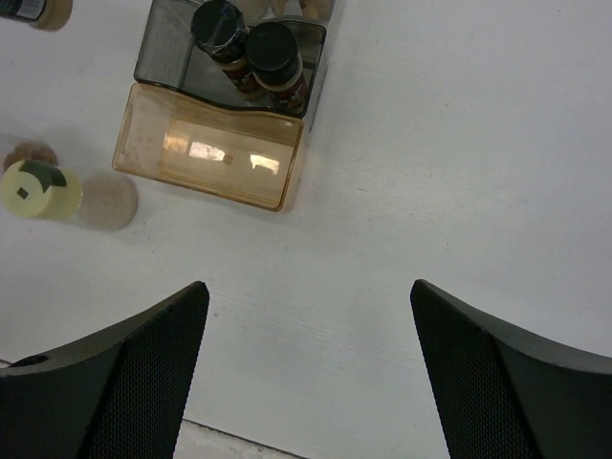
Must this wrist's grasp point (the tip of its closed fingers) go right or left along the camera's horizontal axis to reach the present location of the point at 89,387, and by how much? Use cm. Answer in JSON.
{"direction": "left", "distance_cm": 4.2}

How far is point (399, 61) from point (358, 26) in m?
0.06

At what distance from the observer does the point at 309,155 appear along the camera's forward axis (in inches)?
14.74

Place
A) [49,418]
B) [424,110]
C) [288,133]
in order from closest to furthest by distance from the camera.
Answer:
[49,418] → [288,133] → [424,110]

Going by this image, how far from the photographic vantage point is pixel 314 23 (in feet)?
1.01

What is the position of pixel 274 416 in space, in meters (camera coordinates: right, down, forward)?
(-0.039, 0.180, 0.373)

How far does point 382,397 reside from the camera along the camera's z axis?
361mm

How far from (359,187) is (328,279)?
9.5 centimetres

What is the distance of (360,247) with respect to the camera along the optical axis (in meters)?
0.37

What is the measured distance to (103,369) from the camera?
7.7 cm

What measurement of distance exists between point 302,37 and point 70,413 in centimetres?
31.7

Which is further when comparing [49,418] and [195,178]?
[195,178]

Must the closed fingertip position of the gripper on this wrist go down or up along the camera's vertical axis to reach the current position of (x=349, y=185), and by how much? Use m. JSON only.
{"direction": "up", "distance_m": 0.066}

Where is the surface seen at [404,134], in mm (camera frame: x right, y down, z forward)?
(87, -98, 364)

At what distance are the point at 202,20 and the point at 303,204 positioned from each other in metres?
0.18

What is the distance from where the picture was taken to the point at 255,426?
0.38 meters

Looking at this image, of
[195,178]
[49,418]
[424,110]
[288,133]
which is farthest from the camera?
[195,178]

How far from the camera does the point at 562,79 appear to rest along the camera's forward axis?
34.6cm

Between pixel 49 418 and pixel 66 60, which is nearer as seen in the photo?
pixel 49 418

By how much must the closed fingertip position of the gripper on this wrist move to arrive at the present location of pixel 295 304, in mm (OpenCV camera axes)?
(-17, 50, 224)

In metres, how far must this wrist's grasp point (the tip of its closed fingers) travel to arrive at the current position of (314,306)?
0.23

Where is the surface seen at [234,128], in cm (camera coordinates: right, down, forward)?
(-7.9, -10.7, 37.6)

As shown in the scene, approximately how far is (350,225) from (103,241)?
10.35 inches

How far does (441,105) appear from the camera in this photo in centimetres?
36.0

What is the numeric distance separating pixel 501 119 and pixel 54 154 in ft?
1.52

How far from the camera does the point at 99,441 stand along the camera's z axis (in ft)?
0.25

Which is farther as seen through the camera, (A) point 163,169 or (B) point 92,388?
(A) point 163,169
